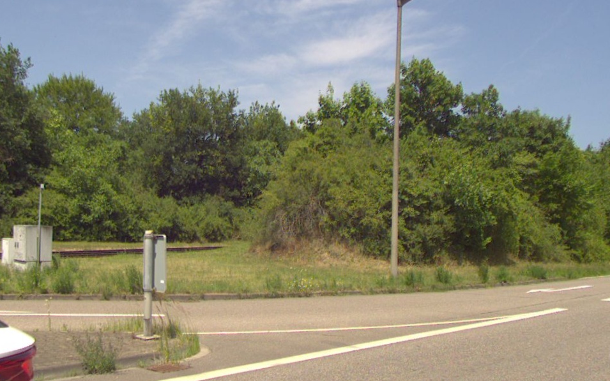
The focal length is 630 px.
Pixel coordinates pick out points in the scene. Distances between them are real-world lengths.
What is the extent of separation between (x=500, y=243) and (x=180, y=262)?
1546 centimetres

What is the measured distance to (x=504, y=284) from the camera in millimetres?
22708

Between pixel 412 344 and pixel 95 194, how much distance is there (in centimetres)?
3575

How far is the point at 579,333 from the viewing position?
36.5 ft

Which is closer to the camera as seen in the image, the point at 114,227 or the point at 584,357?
the point at 584,357

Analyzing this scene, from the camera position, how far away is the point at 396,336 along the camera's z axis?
10078 mm

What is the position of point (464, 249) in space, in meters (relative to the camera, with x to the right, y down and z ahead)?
(6.85, 2.55, 29.57)

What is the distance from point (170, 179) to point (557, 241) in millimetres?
30531

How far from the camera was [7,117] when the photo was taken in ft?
127

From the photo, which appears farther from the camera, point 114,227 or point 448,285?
point 114,227

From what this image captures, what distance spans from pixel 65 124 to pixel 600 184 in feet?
131

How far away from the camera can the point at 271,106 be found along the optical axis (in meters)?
63.2

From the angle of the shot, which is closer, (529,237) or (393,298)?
(393,298)

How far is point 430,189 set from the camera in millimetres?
27894

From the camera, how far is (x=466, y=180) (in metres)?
27.4

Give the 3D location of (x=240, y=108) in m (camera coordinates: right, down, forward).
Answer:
(-5.99, -7.31, 58.89)

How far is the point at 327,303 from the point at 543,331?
4.94 m

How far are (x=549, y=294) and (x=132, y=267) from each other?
42.6 feet

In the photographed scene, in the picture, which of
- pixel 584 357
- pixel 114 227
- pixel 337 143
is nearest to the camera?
pixel 584 357

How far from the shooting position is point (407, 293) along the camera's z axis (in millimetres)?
18411

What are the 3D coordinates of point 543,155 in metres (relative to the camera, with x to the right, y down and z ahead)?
(12.75, -1.77, 37.95)

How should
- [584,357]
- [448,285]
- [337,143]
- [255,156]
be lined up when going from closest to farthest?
[584,357] < [448,285] < [337,143] < [255,156]

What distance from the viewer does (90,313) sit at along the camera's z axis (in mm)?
11407
